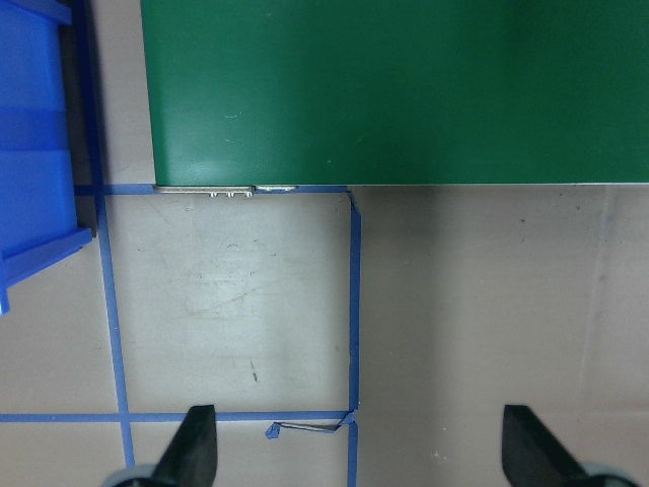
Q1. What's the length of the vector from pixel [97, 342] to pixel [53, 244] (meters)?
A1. 0.133 m

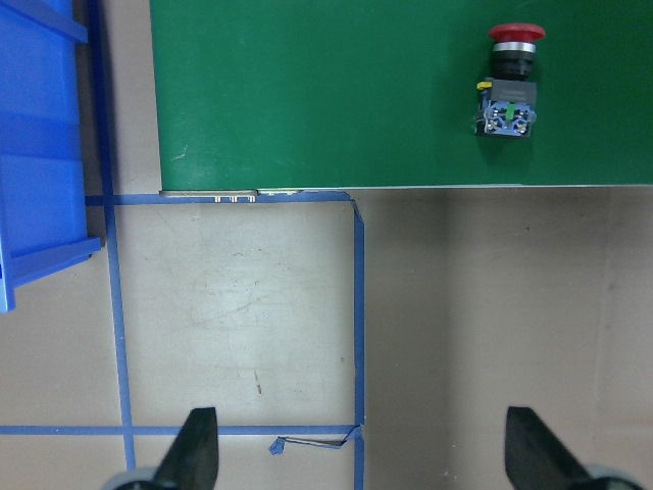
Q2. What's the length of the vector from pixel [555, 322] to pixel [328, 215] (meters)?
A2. 0.248 m

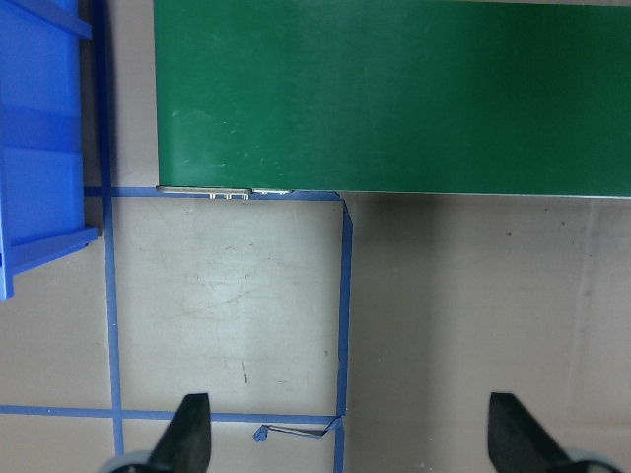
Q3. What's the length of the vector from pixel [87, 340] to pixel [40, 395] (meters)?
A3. 0.085 m

